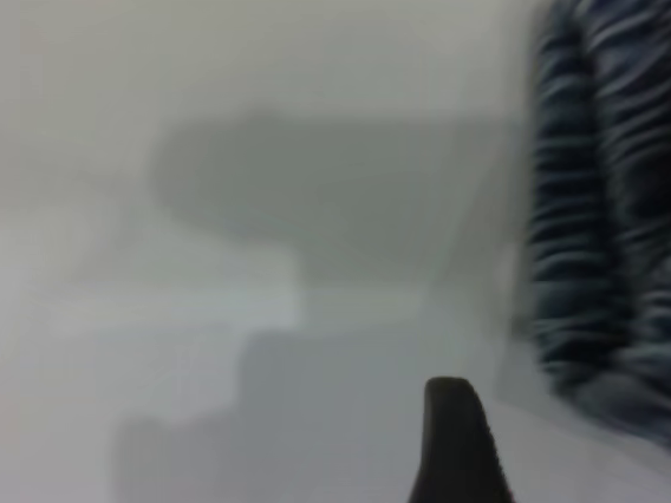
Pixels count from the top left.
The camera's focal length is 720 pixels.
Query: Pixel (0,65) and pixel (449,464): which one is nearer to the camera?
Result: Between pixel (0,65) and pixel (449,464), the one closer to the camera is pixel (449,464).
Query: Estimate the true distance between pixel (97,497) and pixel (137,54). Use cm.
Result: The distance of pixel (97,497) from pixel (137,54) is about 12.1 centimeters.
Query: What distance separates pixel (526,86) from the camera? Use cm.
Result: The z-distance from the camera to pixel (526,86) is 20.2 centimeters.
